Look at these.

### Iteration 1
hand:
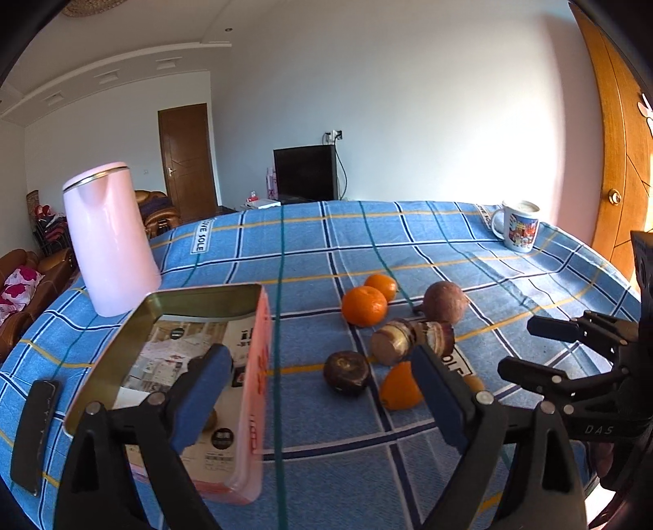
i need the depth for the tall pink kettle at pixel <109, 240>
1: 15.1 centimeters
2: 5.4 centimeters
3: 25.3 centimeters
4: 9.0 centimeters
3: 25.3 centimeters
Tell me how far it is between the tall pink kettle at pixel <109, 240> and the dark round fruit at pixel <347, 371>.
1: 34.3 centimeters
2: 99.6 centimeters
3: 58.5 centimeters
1: 34.3 centimeters
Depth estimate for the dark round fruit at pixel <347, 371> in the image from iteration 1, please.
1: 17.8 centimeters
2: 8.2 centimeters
1: 17.8 centimeters
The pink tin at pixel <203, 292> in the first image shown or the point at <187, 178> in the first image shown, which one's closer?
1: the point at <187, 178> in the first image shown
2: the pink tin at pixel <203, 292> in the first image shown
2: the pink tin at pixel <203, 292> in the first image shown

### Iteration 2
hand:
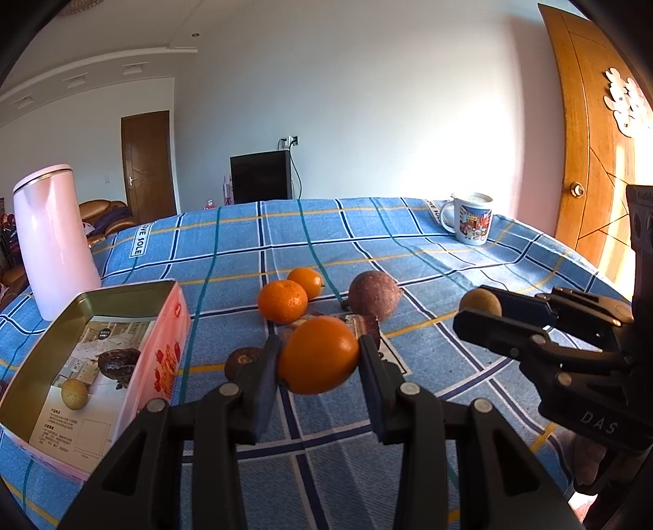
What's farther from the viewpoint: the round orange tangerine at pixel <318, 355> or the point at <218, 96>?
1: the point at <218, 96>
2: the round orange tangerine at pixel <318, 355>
1: the point at <218, 96>

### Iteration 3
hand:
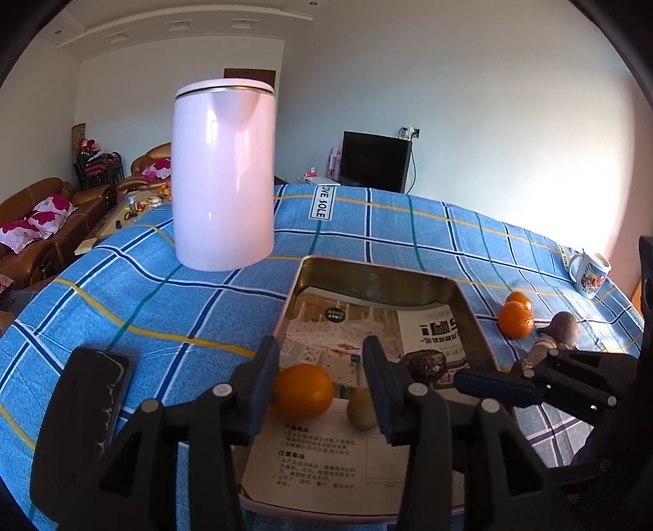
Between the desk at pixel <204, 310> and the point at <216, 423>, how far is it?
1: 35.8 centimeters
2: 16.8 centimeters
2: 16.8 centimeters
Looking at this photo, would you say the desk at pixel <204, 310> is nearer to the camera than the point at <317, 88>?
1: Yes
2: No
1: Yes
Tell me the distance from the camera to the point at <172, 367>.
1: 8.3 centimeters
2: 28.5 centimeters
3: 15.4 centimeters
3: 15.4 centimeters
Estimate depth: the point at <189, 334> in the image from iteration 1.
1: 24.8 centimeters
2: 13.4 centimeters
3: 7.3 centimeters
1: 24.8 centimeters
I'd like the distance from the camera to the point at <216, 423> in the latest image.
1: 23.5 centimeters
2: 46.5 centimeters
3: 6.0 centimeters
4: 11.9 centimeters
3: 6.0 centimeters
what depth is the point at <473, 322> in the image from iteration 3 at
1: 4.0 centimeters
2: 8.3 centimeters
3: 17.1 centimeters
3: 17.1 centimeters
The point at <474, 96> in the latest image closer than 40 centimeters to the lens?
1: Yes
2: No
2: No
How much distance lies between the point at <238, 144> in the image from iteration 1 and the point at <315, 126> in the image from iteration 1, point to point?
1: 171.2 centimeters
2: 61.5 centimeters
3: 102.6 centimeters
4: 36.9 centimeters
1: 171.2 centimeters
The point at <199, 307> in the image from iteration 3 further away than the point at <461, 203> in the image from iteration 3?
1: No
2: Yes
1: No
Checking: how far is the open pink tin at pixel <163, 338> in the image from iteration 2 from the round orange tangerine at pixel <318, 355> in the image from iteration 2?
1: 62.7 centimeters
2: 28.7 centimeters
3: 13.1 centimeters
3: 13.1 centimeters
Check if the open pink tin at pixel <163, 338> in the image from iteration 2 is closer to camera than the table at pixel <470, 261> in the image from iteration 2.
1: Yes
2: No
1: Yes
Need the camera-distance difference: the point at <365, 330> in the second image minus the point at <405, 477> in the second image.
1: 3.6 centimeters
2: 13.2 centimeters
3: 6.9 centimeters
2: 13.2 centimeters
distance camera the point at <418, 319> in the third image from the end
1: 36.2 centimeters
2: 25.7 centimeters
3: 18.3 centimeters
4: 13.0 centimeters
2: 25.7 centimeters
